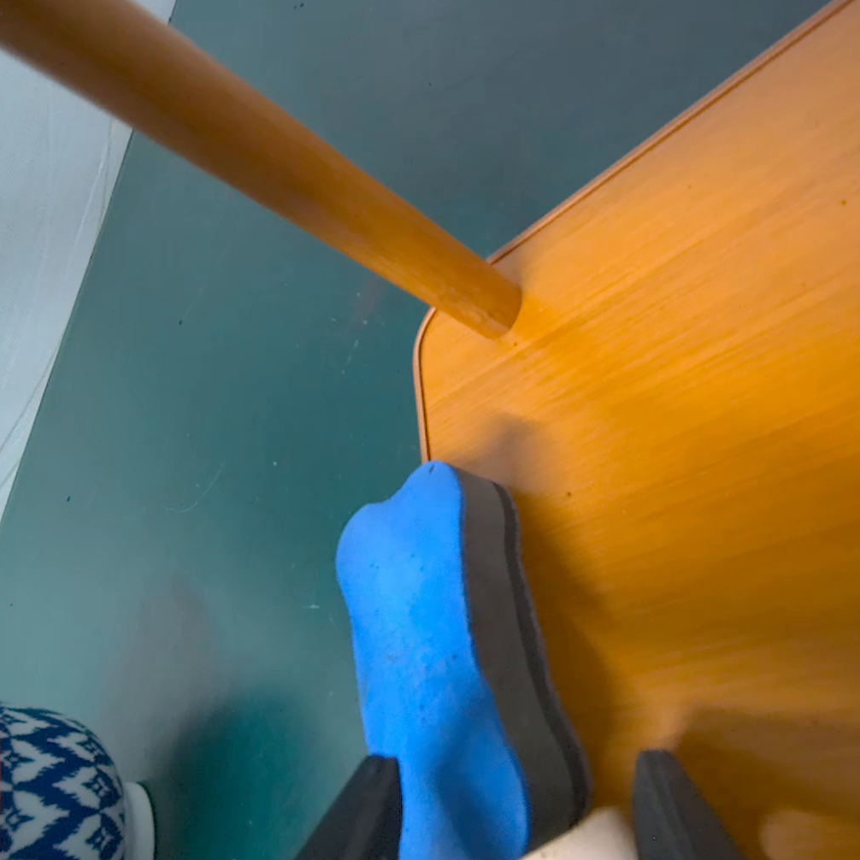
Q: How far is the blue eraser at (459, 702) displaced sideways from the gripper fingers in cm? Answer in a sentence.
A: The left-right offset of the blue eraser at (459, 702) with respect to the end effector is 1.2 cm left.
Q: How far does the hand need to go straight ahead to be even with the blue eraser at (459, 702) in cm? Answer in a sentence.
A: For the fingertips to be even with the blue eraser at (459, 702), the arm must advance 1.5 cm.
